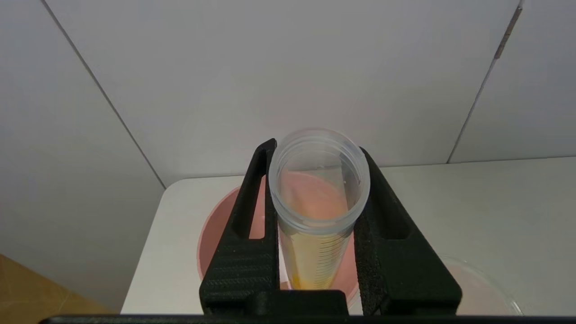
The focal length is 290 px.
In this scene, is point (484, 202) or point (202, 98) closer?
point (202, 98)

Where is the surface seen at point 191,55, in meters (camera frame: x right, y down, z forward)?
(-0.089, -0.100, 0.276)

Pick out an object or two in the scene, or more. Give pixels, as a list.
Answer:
- tube (314,252)

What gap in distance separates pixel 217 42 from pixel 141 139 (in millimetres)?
167

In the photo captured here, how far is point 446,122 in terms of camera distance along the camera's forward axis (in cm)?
33.7

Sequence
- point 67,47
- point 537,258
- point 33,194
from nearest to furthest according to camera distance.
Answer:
1. point 67,47
2. point 537,258
3. point 33,194

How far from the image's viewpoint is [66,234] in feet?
1.740

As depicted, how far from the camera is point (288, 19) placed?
0.252 metres

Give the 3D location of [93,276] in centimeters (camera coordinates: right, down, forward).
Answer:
(-46.3, 28.3, 69.6)

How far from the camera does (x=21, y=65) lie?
27.9 cm

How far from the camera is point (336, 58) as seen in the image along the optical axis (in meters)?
0.279

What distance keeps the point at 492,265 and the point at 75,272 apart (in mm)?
811

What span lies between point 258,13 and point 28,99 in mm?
267

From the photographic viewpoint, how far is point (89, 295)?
79.9 centimetres

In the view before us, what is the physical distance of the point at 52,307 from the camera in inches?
42.04

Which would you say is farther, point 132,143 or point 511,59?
point 132,143

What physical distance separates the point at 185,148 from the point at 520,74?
381mm

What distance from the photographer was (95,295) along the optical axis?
2.603ft
